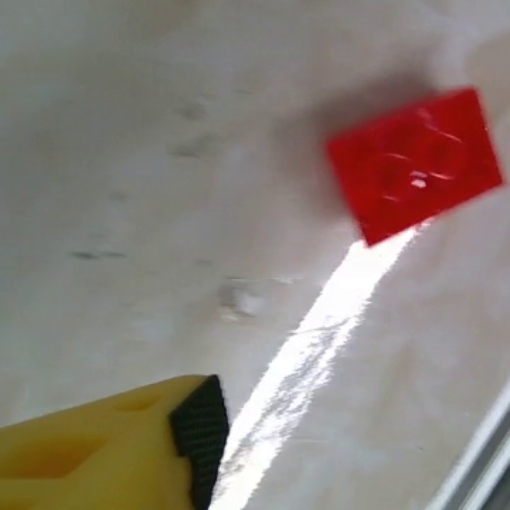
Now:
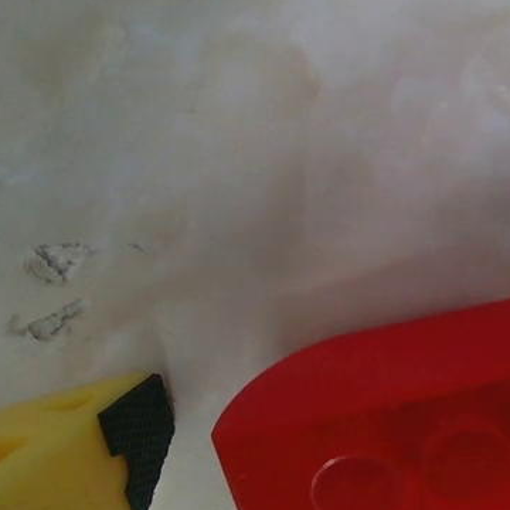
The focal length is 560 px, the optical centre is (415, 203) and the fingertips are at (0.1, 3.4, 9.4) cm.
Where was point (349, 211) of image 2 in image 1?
[351, 53]
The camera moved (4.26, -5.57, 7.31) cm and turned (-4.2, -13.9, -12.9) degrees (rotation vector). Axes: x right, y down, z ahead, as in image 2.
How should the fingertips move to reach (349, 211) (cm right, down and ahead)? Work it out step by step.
Match in image 1: (351, 53)
Lens distortion: small
With the camera's turn undone = (351, 53) rotated by (4.2, 13.9, 12.9) degrees = (528, 11)
Shift in y = 11 - 211 = -200 px
Pixels from centre = 11 - 203 = -192 px
Depth = (focal length * move down - pixels from centre * move ahead) / shift = (560 * (-5.57) - (-192) * 7.31) / (-200) = (-3119.2 - (-1403.52)) / (-200) = -1715.68 / (-200) = 8.6 cm
Right of the camera = (x - centre x) * depth / focal length = (349 - 415) * 8.6 / 560 = -1.0 cm
Down from the camera = (y - centre y) * depth / focal length = (211 - 203) * 8.6 / 560 = 0.1 cm
From the fingertips = (right, down, depth) - fingertips = (-1.0, 0.1, 8.6) - (0.1, 3.4, 9.4) = (-1.1, -3.3, -0.8) cm
Between the fingers? no
